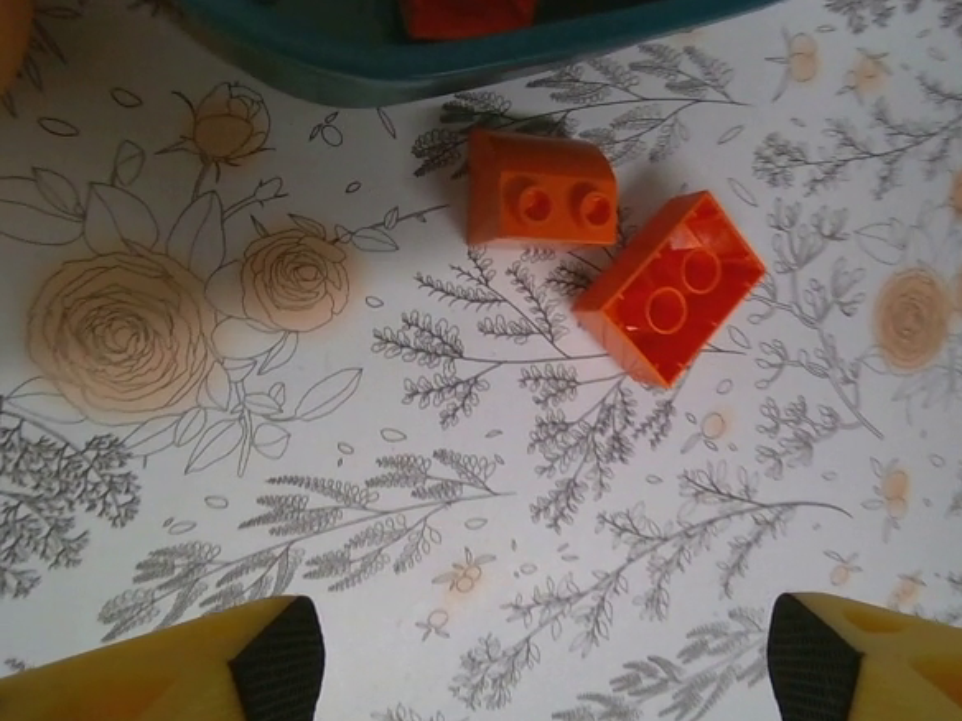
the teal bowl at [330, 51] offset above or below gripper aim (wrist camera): 7.6 cm up
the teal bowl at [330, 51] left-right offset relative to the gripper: 3.4 cm to the left
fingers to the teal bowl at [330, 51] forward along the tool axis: 4.5 cm
